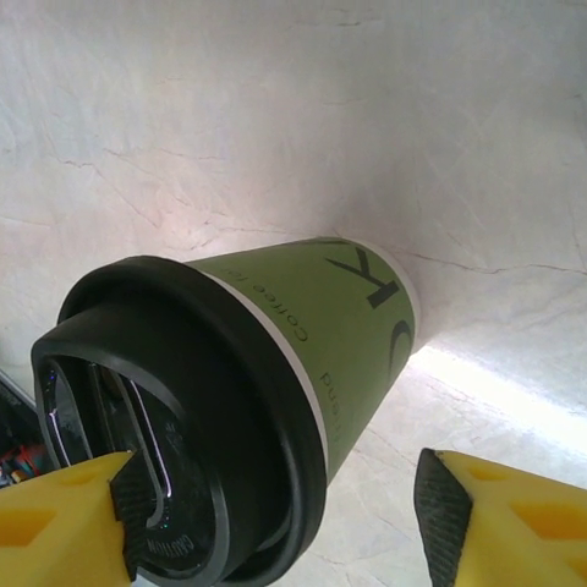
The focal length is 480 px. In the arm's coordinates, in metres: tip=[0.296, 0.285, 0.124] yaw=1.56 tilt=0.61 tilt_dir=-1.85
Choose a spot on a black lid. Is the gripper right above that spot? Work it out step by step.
Black lid: pixel (136, 372)
Spot straight below the gripper: (311, 445)
Offset right in the picture ~ -0.028 m
Offset up in the picture ~ 0.019 m
Picture right, in the arm's axes = (cos(yaw), sin(yaw)) = (cos(1.56), sin(1.56)) = (0.011, 1.000)
Picture up, in the arm's axes = (-sin(yaw), cos(yaw)) = (-1.000, 0.011)
Move = offset right * picture right + offset up * picture up = -0.028 * (0.011, 1.000) + 0.019 * (-1.000, 0.011) = (-0.019, -0.028) m
Goal = tip + move = (0.296, 0.285) + (-0.019, -0.028) = (0.277, 0.257) m
Length of the move = sqrt((-0.019)**2 + (-0.028)**2) = 0.034 m
Lined up (within 0.02 m)? 0.034 >= 0.02, so no
